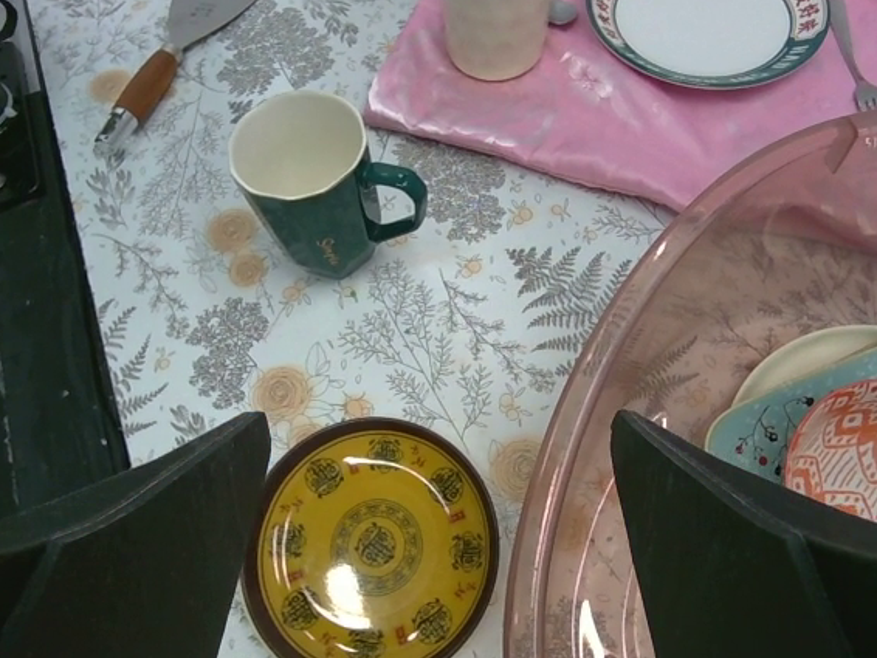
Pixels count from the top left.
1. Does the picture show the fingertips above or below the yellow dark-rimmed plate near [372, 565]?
The fingertips appear above the yellow dark-rimmed plate near [372, 565] in the picture.
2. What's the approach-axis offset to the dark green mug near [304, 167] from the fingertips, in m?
Estimated 0.251 metres.
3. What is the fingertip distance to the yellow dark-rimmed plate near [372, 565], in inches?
9.3 inches in a straight line.
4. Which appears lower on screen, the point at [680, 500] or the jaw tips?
The point at [680, 500] is lower in the image.
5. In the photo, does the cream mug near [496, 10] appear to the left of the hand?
No
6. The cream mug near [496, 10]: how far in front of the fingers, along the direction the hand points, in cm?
It's 40.0 centimetres.
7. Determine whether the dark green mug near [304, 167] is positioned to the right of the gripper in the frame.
No
